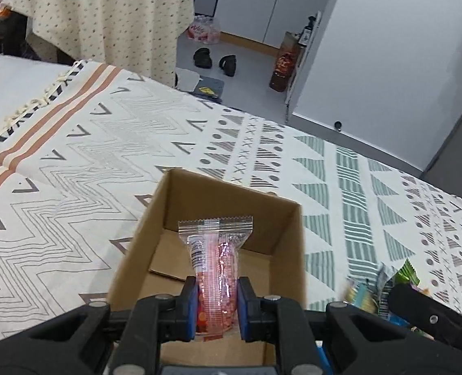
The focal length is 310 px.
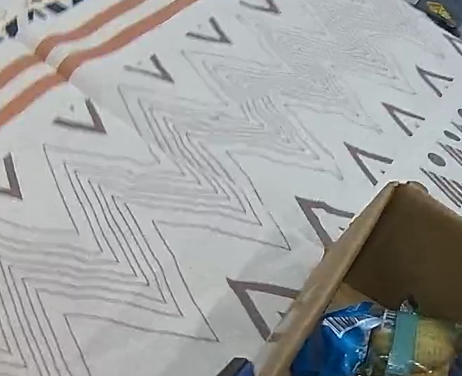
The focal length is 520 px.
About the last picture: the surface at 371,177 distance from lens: 39.7 centimeters
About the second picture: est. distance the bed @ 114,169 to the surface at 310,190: 14.1 centimeters
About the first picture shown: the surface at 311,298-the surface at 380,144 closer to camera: the surface at 311,298
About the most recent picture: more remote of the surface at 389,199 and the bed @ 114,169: the bed @ 114,169
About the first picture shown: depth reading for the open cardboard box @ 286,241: 32.8 centimeters
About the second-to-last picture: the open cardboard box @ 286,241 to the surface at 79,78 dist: 57.4 centimeters
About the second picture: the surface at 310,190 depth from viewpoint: 37.3 centimeters
